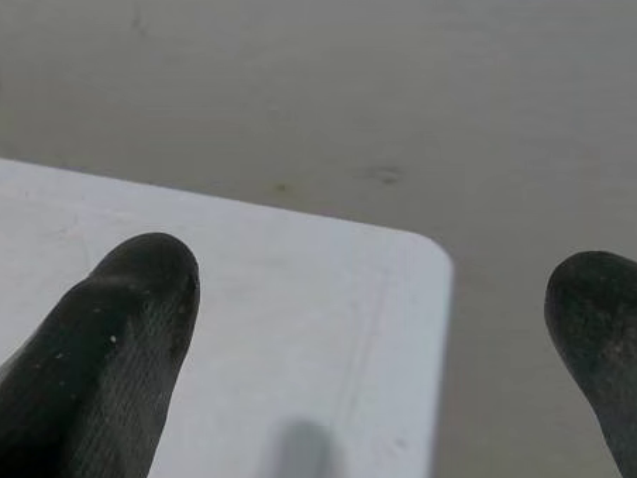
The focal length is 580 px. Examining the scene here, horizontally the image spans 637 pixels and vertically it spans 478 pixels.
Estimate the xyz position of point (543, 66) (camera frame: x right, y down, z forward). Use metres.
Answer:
(0.137, -0.104, 0.339)

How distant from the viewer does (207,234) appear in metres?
0.264

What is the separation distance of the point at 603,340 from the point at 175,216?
8.65 inches

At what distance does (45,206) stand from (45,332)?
0.756ft

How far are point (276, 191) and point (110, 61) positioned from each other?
6.24 inches

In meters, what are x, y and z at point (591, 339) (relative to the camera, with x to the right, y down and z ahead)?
(0.043, 0.016, 0.088)

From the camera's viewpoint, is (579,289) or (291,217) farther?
(291,217)

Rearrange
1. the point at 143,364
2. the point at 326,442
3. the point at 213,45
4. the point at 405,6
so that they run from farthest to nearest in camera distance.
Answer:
1. the point at 213,45
2. the point at 405,6
3. the point at 326,442
4. the point at 143,364

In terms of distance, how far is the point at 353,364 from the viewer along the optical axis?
0.684 feet

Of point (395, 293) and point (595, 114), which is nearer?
point (395, 293)

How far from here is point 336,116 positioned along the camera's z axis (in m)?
0.401

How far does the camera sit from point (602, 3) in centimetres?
30.9

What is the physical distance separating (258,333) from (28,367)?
15.7 cm

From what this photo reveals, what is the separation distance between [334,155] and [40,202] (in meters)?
0.208

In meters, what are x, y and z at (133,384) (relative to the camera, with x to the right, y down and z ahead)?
(-0.023, 0.018, 0.073)

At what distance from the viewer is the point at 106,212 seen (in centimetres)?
27.4

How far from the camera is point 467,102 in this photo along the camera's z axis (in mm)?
366

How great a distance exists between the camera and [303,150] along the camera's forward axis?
425 millimetres

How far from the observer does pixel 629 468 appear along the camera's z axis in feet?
0.259

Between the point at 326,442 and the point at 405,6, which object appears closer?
the point at 326,442

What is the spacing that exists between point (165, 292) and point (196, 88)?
364mm

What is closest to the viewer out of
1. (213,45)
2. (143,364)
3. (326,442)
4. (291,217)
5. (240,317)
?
(143,364)

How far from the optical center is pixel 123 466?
0.072 metres
